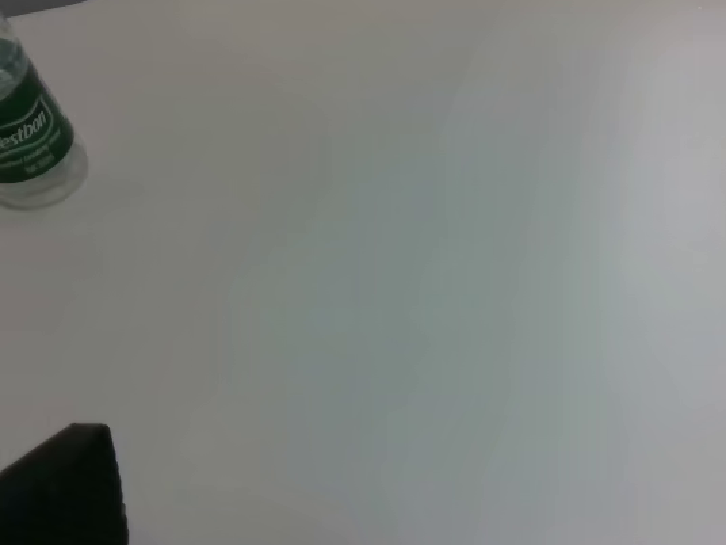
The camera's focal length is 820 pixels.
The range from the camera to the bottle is 39.0 cm.
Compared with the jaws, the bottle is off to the left.
